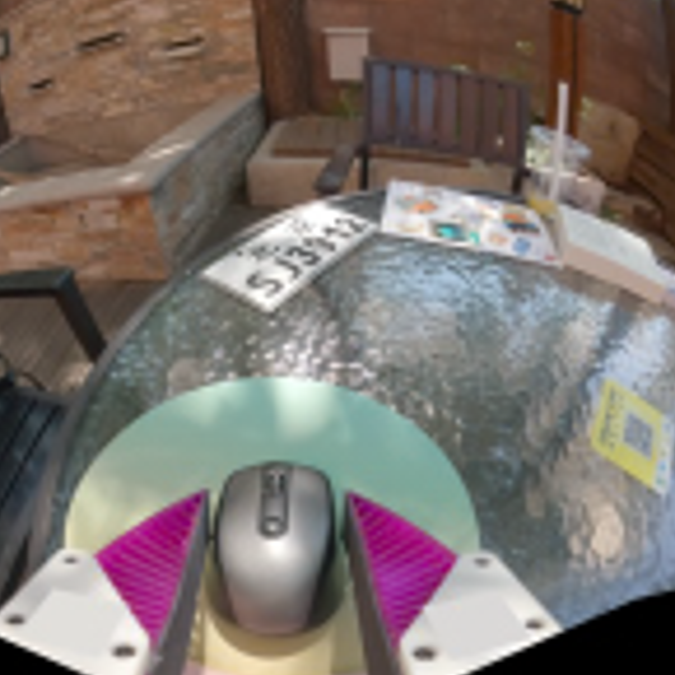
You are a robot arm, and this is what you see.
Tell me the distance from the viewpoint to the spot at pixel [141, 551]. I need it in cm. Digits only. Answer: 9.8
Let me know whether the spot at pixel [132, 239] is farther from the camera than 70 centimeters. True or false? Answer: True.
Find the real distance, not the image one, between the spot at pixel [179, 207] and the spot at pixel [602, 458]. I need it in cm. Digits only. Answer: 172.9
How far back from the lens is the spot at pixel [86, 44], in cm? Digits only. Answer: 216.9
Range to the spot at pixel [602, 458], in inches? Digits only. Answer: 9.0
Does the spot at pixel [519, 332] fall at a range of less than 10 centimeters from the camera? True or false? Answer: False.
